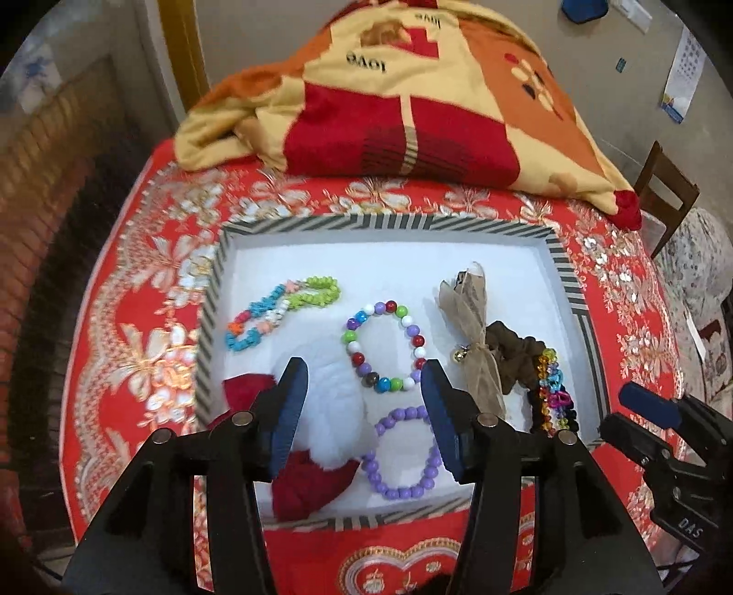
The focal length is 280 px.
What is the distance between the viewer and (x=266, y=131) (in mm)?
259

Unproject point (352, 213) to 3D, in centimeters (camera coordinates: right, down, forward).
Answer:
(-0.8, -7.0, 22.4)

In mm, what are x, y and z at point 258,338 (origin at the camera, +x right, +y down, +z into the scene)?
(-79, 29, 203)

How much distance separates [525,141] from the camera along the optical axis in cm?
28.3

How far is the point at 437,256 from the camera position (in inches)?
10.02

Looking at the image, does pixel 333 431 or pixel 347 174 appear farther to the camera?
pixel 347 174

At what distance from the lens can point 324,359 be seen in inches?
6.54

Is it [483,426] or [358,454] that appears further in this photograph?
[358,454]

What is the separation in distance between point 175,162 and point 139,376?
29.0 cm

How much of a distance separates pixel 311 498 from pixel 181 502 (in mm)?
124

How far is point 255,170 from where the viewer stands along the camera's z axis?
0.291 m

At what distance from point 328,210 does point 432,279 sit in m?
0.122

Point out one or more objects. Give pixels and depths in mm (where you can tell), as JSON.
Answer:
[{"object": "red scrunchie", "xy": [312, 492], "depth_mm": 149}, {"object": "white fluffy scrunchie", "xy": [332, 403], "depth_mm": 151}, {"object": "purple bead bracelet", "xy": [403, 453]}, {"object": "multicoloured bead bracelet", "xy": [385, 347]}, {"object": "striped-rim tray", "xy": [390, 223], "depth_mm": 236}, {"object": "beige gauze bow", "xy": [472, 330], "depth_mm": 195}]

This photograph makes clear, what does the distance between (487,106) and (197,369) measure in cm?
42.5

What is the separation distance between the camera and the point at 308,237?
23.9 centimetres

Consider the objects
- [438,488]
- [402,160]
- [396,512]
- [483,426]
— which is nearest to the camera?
[483,426]

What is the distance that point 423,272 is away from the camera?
0.246 m

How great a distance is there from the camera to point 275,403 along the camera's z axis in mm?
86
